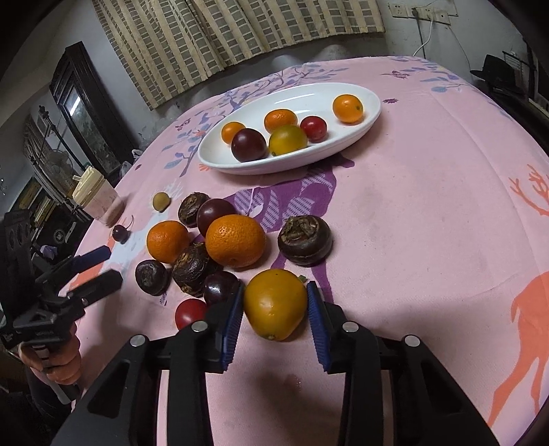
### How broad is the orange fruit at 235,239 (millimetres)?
43 millimetres

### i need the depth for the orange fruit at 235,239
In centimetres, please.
13.8 centimetres

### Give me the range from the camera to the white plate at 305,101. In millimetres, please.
305 millimetres

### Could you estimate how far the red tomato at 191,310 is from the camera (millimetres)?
124 millimetres

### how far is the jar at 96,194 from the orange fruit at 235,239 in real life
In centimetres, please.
36.1 centimetres

